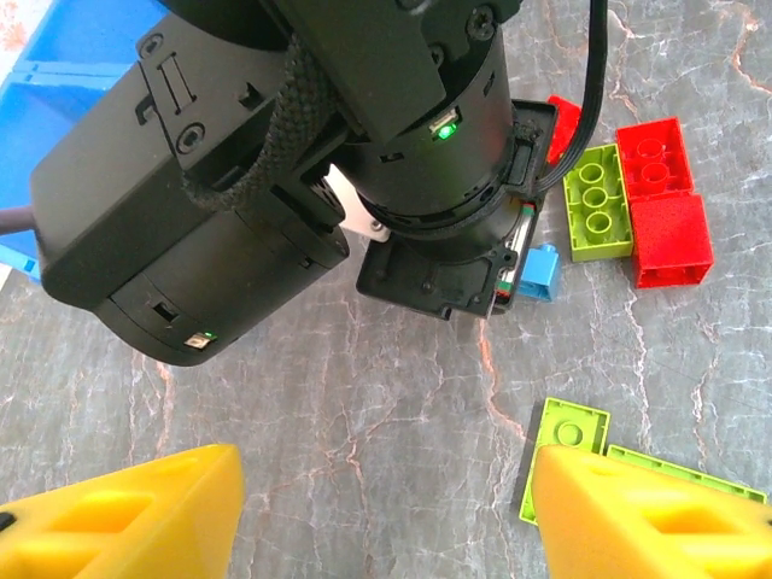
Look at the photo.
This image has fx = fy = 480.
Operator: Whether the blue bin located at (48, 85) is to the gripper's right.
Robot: No
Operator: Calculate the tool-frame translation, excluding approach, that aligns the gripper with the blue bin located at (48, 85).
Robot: Left 27.1 centimeters / up 5.6 centimeters
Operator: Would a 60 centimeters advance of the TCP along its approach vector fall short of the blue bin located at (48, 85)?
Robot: No
